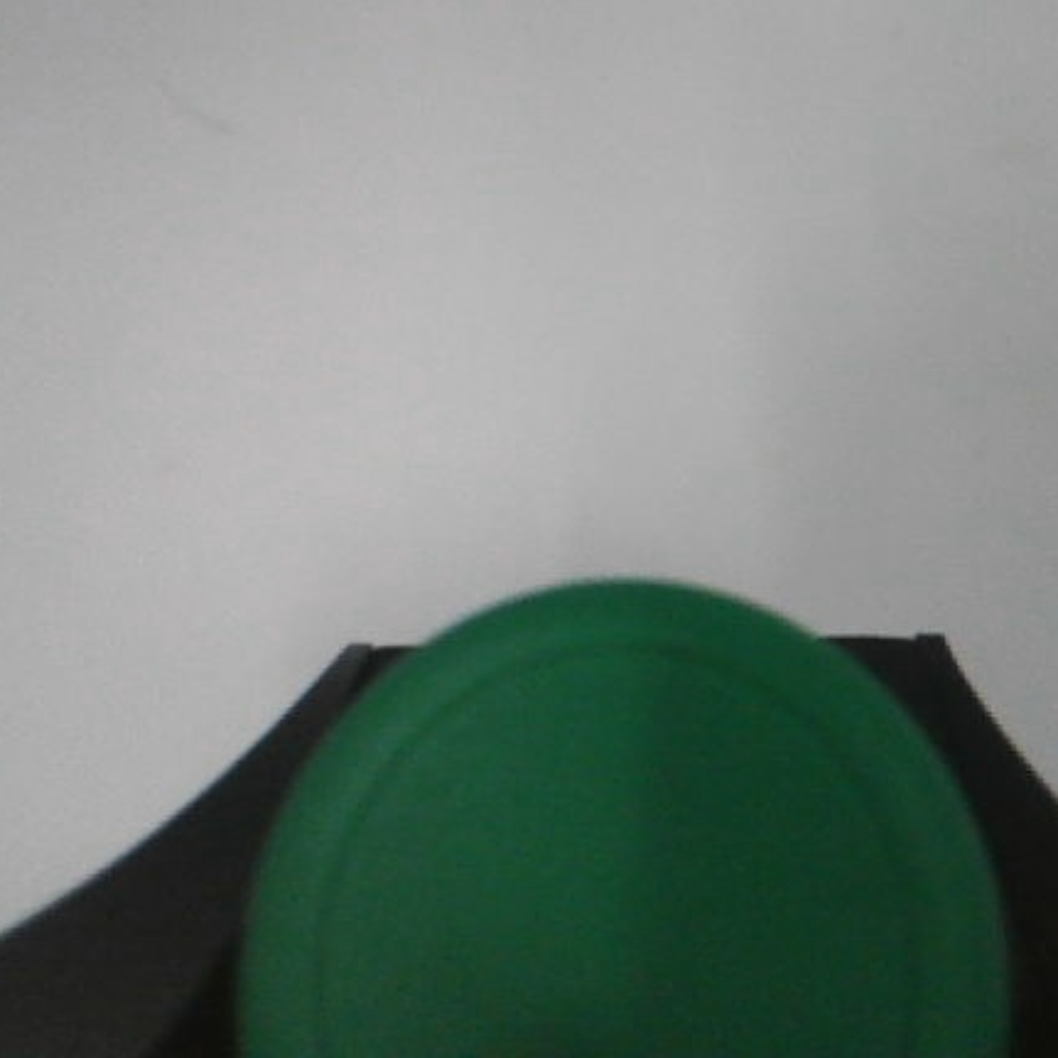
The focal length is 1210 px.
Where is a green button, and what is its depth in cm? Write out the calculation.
Pixel: (637, 823)
Opposite edges: (281, 819), (970, 819)
Size in the image = 970 − 281 = 689 px
Physical size ≈ 4.2 cm
Distance = focal length × physical size / size in the image = 1210 × 4.2 / 689 = 7.4 cm
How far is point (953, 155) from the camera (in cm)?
22.1
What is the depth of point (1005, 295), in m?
0.206
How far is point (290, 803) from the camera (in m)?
0.075
